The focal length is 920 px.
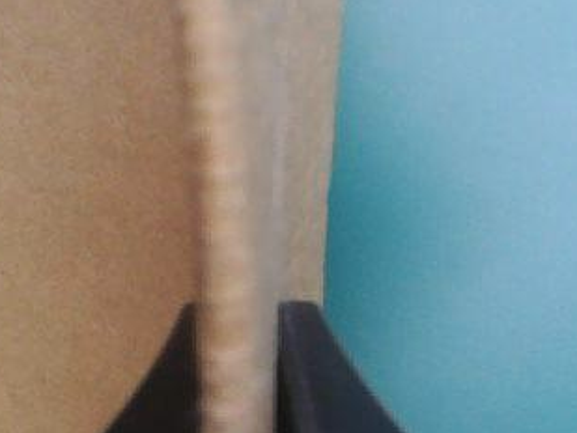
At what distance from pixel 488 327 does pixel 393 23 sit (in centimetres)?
8.2

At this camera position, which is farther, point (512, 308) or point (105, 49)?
point (512, 308)

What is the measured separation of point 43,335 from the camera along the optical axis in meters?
0.196

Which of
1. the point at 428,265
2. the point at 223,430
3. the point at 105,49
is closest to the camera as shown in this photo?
the point at 223,430

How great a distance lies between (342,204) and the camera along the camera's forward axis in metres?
0.240

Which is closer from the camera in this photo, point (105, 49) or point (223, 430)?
point (223, 430)

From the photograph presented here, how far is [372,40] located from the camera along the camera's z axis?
233 millimetres

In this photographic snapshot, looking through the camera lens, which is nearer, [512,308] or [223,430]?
[223,430]

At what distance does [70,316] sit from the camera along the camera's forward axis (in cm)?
19.4

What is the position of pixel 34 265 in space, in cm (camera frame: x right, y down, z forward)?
(-5.3, 1.0, 19.2)

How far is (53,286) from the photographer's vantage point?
19.3 cm

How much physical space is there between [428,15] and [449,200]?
0.048 meters

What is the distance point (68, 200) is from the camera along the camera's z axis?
18.7cm

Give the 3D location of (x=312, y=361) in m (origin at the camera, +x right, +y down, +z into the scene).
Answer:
(0.003, 0.016, 0.103)

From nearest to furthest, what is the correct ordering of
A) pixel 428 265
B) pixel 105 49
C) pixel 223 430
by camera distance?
pixel 223 430 < pixel 105 49 < pixel 428 265

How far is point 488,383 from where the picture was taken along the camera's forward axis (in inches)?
9.73

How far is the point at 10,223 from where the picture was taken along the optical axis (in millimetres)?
191

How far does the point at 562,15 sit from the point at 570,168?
0.127 feet

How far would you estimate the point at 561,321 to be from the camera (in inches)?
9.61

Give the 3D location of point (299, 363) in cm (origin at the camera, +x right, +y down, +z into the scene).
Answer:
(0.1, 1.6, 10.2)

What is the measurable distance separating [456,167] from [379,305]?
0.041 m
